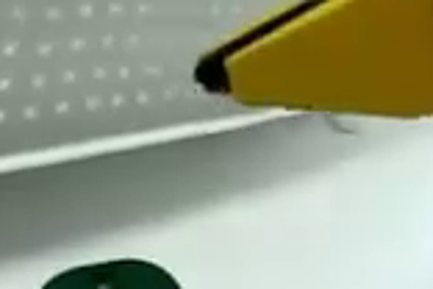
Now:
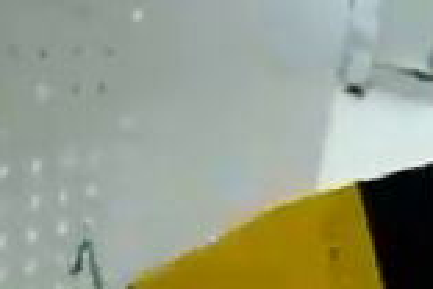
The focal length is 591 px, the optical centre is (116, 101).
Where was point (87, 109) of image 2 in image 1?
out of view
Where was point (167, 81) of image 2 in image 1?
out of view
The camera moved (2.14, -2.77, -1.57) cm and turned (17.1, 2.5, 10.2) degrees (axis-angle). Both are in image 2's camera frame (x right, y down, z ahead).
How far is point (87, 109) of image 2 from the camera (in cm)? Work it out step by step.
In image 1: out of view, so can't triangulate
Depth: about 41.0 cm
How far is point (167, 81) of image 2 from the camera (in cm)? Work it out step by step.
In image 1: out of view, so can't triangulate
Depth: about 45.6 cm
